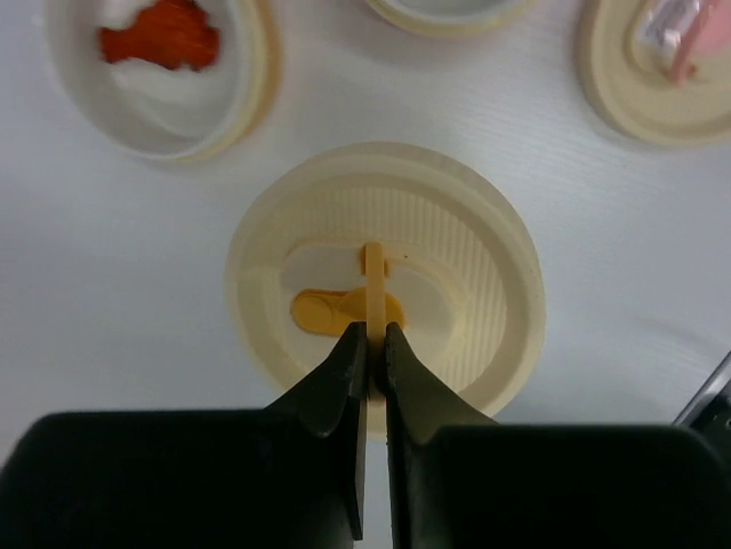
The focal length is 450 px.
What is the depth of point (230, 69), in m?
0.258
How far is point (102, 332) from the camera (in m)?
0.359
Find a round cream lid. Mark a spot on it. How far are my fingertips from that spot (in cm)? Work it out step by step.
Where the fingertips would meet: pixel (374, 332), depth ≈ 14.9 cm
Round cream lid: pixel (457, 287), depth ≈ 15.2 cm
Ahead = object depth - fingertip depth = 15.2 - 14.9 = 0.3 cm
Right of the fingertips ≈ 2.8 cm
Down from the fingertips ≈ -1.5 cm
Total distance = √(ahead² + right² + down²) = √(0.3² + 2.8² + (-1.5)²) = 3.2 cm
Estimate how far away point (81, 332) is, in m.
0.361
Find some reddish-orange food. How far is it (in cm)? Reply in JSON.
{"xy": [160, 33], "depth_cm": 23.5}
